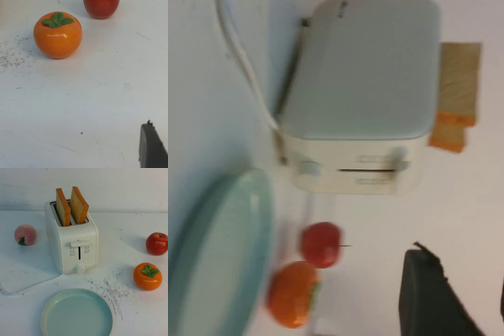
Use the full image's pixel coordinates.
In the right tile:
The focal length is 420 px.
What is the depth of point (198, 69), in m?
0.255
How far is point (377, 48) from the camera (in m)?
0.458
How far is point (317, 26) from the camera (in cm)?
49.8
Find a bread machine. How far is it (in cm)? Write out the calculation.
Pixel: (360, 75)
Endpoints: (287, 93), (437, 98)
Size in pixels = √((437 - 287)² + (98 - 93)²) = 150 px
Actual size ≈ 15.2 cm
Depth = focal length · actual size / size in pixels = 420 · 15.2 / 150 = 42.6 cm
